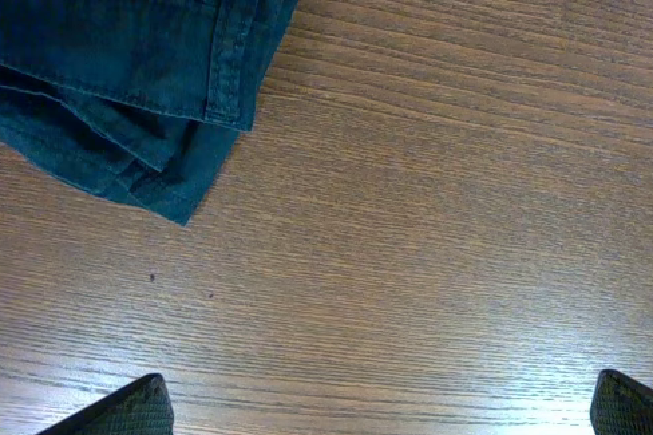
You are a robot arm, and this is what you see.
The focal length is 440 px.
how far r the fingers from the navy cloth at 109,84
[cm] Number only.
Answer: 15.2
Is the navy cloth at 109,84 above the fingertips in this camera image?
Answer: yes
